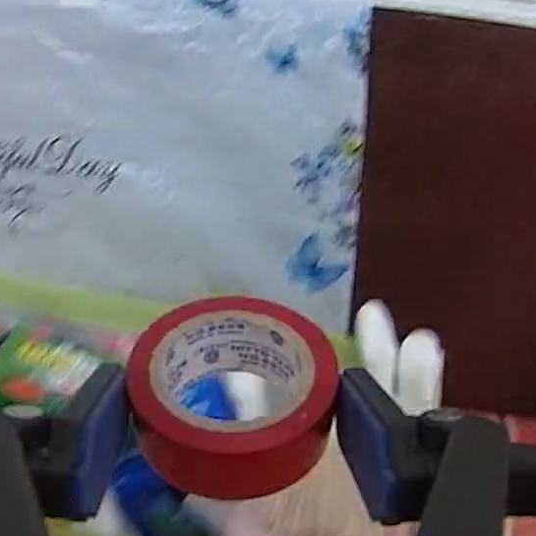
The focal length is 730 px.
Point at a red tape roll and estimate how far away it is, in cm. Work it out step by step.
Pixel: (213, 336)
Endpoints: (232, 297), (232, 499)
Span in the image = 499 - 297 = 202 px
Physical span ~ 4.1 cm
Distance from the camera = focal length * physical span / span in the image = 730 * 4.1 / 202 = 14.8 cm
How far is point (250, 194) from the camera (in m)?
0.46
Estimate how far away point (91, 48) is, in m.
0.46
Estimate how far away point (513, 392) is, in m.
0.44
